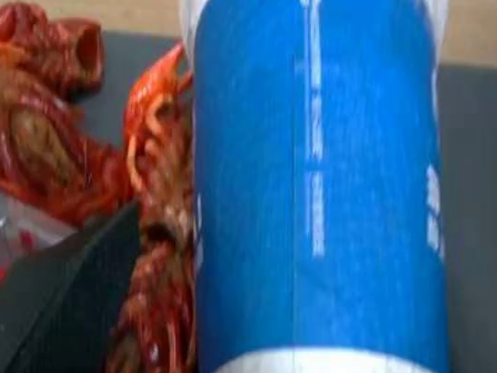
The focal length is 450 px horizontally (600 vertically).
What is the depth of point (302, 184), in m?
0.098
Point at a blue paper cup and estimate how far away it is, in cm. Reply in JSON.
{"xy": [317, 166], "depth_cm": 9.9}
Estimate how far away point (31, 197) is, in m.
0.155
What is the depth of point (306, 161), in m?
0.100
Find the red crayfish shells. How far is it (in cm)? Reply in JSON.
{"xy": [6, 113], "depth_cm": 16.4}
